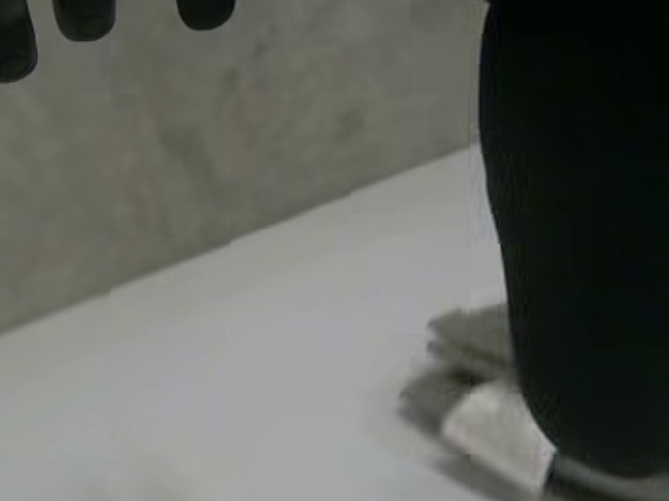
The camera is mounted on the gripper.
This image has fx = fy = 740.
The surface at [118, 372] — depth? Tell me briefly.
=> The estimated depth of the surface at [118, 372] from the camera is 0.539 m.
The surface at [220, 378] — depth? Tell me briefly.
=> The estimated depth of the surface at [220, 378] from the camera is 0.504 m.
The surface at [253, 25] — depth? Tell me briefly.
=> The estimated depth of the surface at [253, 25] from the camera is 0.721 m.
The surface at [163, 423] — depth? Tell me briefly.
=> The estimated depth of the surface at [163, 423] from the camera is 0.470 m.
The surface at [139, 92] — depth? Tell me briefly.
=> The estimated depth of the surface at [139, 92] from the camera is 0.671 m.
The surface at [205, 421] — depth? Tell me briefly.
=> The estimated depth of the surface at [205, 421] from the camera is 0.463 m.
